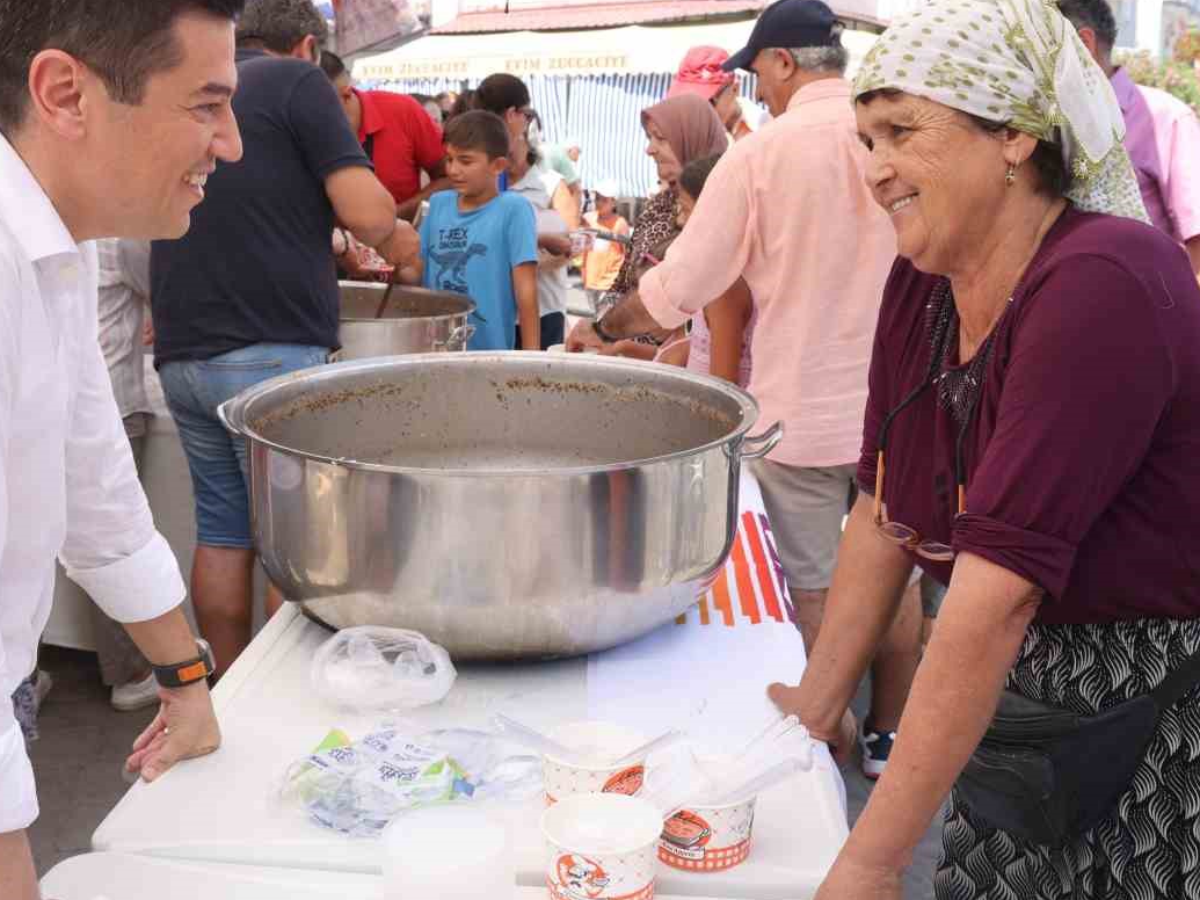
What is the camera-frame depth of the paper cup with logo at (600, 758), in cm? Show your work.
Edges: (541, 763), (645, 763)
Real size across the view ≈ 10.6 cm
Size in pixels = 645 − 541 = 104 px
Focal length ≈ 1280 px
Depth = focal length × real size ÷ size in pixels = 1280 × 10.6 ÷ 104 = 130.5 cm
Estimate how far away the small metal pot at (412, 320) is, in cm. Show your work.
Edges: (340, 320), (472, 326)
Real size across the view ≈ 32.4 cm
Size in pixels = √((472 − 340)² + (326 − 320)²) = 132 px
Depth = focal length × real size ÷ size in pixels = 1280 × 32.4 ÷ 132 = 314.2 cm
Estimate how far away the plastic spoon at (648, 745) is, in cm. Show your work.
Edges: (624, 761), (678, 729)
Real size across the view ≈ 6.4 cm
Size in pixels = √((678 − 624)² + (761 − 729)²) = 63 px
Depth = focal length × real size ÷ size in pixels = 1280 × 6.4 ÷ 63 = 130.0 cm
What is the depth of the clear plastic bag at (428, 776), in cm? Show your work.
Edges: (286, 791), (539, 765)
Real size across the view ≈ 26.8 cm
Size in pixels = √((539 − 286)² + (791 − 765)²) = 254 px
Depth = focal length × real size ÷ size in pixels = 1280 × 26.8 ÷ 254 = 135.1 cm
